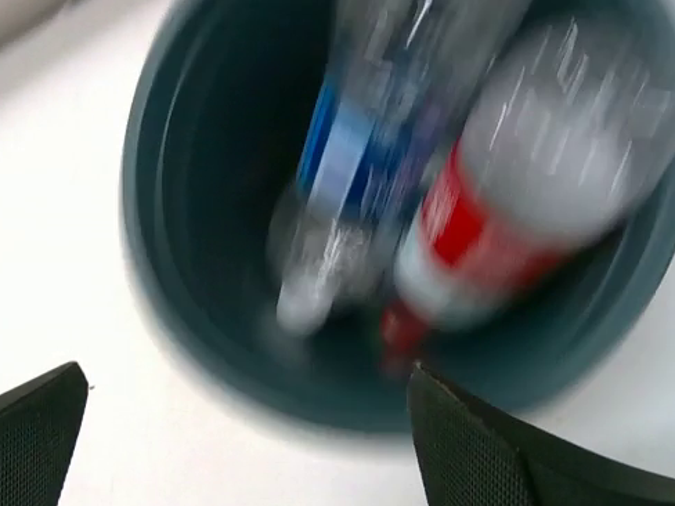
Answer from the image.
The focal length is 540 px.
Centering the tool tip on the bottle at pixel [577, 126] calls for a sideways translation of 11.0 cm to the right.
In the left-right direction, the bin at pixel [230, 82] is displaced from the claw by 1.3 cm to the left.
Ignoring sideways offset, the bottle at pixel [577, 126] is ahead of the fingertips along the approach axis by 8.3 cm.
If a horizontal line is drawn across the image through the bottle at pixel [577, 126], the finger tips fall below it.
